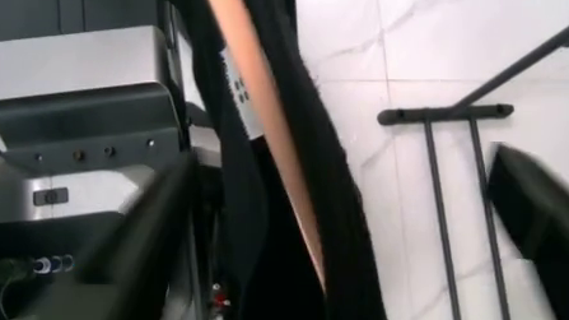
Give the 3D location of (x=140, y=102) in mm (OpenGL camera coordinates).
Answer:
(-119, 48, -353)

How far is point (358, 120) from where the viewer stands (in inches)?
45.50

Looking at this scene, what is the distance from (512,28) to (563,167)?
0.446 meters

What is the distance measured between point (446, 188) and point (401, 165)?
0.143m

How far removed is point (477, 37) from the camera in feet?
3.972

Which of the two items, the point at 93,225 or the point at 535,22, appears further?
the point at 535,22

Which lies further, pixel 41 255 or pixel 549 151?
pixel 549 151

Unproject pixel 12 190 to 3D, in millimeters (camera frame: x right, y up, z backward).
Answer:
(-214, -24, -338)

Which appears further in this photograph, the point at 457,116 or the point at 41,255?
the point at 457,116

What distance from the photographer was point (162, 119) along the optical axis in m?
0.360

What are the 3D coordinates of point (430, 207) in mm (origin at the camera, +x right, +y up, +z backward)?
(407, -130, -1119)

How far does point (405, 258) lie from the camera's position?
1.091 metres

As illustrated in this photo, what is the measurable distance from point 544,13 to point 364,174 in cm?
77.1

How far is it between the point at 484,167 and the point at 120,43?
106.1 centimetres

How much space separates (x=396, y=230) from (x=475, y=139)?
1.166 feet

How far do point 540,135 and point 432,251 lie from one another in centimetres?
48.1

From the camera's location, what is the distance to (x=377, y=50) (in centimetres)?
119.6

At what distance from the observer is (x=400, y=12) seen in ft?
4.003

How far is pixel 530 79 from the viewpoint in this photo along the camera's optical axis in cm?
119.2

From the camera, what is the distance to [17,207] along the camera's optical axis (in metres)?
0.339

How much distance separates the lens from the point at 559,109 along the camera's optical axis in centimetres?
117.5
